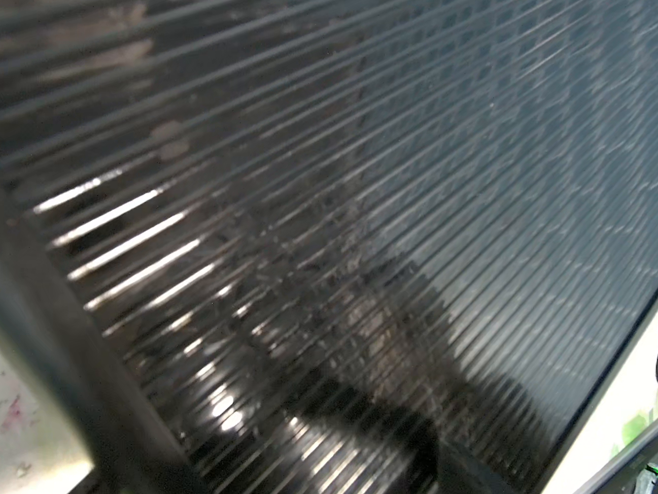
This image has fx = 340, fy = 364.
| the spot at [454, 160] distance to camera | 120 mm |
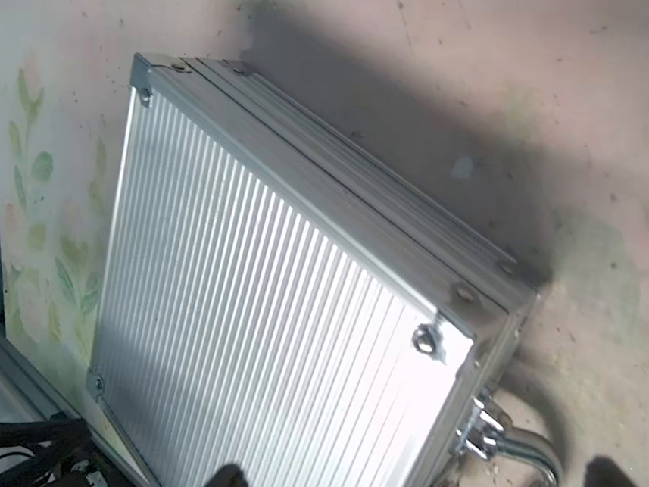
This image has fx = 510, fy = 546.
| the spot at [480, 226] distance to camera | 211 mm |
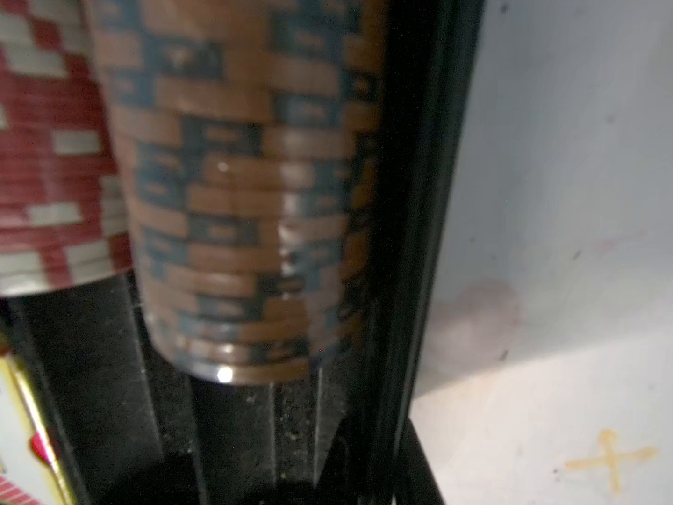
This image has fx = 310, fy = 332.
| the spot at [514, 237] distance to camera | 77 mm |
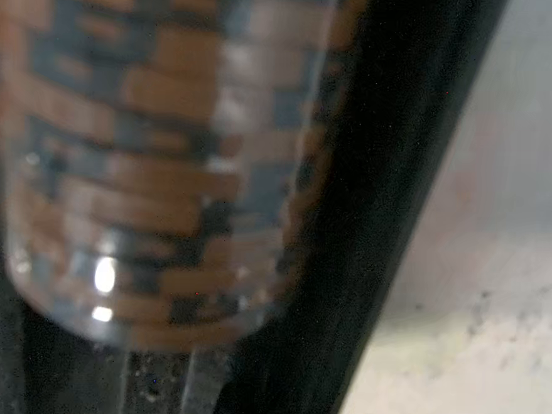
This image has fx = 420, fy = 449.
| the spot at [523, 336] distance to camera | 108 mm |
